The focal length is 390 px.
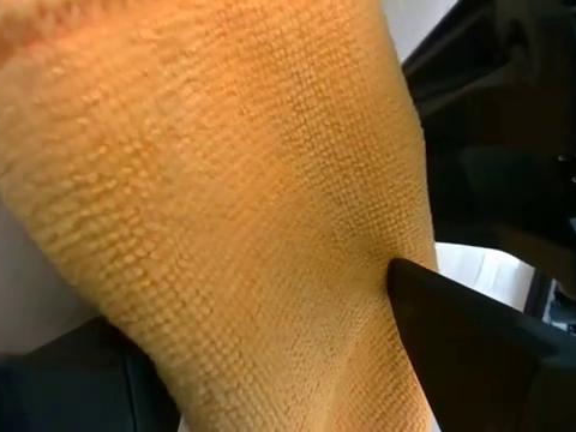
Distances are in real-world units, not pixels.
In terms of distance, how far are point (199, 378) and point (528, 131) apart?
10.1 cm

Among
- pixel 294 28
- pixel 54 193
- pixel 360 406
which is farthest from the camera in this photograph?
pixel 360 406

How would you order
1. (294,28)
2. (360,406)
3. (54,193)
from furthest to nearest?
1. (360,406)
2. (294,28)
3. (54,193)

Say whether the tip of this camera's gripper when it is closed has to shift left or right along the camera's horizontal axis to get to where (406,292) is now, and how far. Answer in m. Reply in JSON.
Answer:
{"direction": "right", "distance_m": 0.028}

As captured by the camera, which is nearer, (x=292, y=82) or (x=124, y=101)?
(x=124, y=101)

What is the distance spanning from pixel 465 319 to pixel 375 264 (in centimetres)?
3.1

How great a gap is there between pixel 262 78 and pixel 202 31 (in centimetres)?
1.6

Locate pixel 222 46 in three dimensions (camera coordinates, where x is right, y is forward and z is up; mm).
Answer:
(-13, 79, 34)

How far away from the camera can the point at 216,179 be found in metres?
0.08

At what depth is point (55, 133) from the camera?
59 millimetres

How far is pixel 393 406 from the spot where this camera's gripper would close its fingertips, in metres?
0.04

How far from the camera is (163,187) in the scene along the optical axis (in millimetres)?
71

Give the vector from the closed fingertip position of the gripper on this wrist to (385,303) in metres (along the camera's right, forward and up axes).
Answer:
(0.025, 0.000, -0.005)

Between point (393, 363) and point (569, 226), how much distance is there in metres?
0.07

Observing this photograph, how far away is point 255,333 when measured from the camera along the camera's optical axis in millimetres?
82

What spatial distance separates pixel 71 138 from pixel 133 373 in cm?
4.2

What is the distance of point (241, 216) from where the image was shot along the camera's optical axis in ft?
0.28

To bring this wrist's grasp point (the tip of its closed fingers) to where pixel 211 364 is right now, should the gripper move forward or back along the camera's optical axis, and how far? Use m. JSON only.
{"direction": "back", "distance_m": 0.032}

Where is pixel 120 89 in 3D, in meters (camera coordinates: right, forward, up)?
(-0.029, 0.064, 0.022)

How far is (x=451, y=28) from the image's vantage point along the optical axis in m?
0.12

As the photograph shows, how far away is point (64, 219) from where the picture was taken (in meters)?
0.06

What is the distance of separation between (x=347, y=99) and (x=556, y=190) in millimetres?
80

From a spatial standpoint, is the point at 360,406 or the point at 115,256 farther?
the point at 360,406

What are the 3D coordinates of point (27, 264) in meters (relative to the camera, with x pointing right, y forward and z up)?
(-0.049, 0.068, -0.009)

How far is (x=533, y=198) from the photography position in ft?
0.44

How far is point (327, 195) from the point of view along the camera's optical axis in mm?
100
